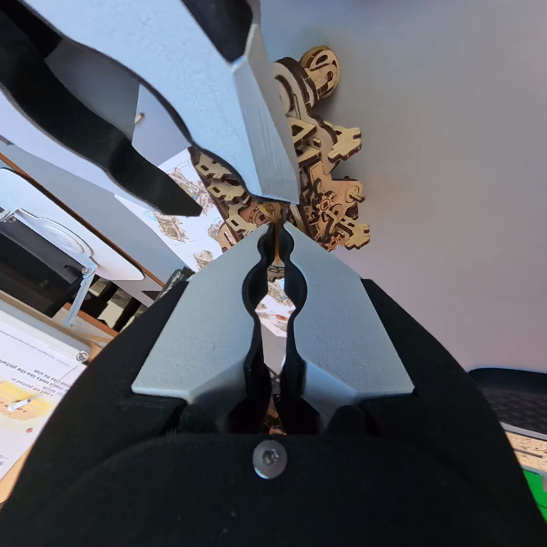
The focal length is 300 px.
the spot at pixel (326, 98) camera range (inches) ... 6
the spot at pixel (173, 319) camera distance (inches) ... 3
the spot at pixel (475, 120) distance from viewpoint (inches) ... 5
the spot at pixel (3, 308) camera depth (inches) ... 13
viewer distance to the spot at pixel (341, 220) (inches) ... 6
